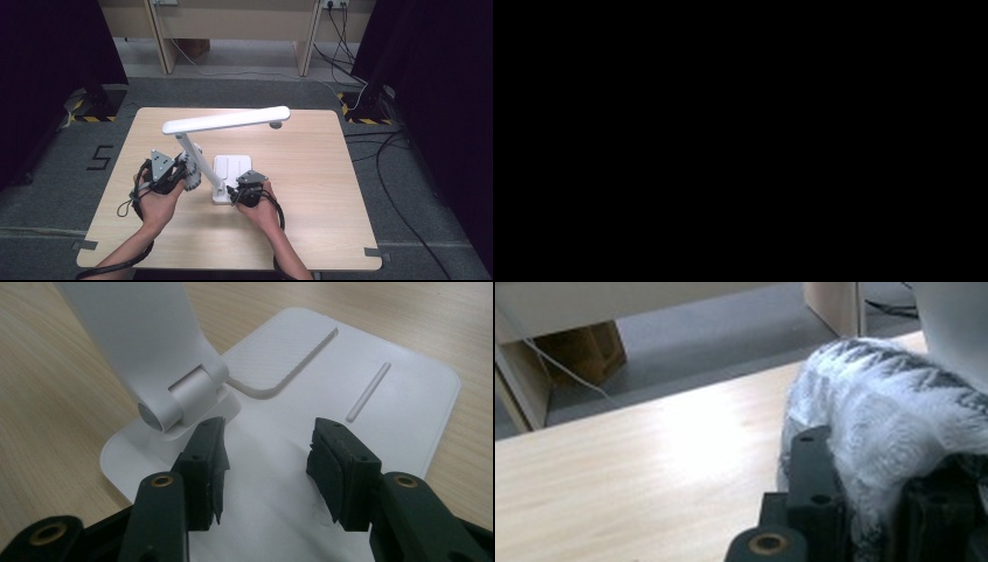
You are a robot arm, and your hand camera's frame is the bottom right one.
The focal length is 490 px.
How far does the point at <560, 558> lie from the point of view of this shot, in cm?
It's about 34.7 cm away.

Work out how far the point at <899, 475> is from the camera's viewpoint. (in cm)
The point at <899, 475> sits about 7.8 cm away.

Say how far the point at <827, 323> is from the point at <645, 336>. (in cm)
83.9 cm or so.

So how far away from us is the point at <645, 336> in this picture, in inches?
The depth is 91.9 in.

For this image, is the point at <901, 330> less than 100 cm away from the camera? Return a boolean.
False

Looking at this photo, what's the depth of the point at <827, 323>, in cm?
Somewhere near 209.3 cm.

